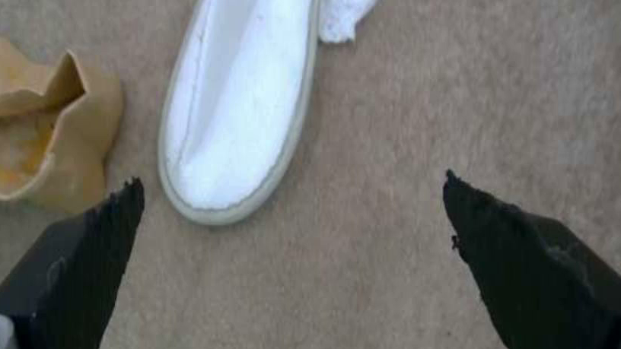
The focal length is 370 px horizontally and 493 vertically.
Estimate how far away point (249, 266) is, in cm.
26.5
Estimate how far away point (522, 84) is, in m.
0.29
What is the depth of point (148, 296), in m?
0.26
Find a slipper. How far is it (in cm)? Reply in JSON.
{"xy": [236, 106], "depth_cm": 25.9}
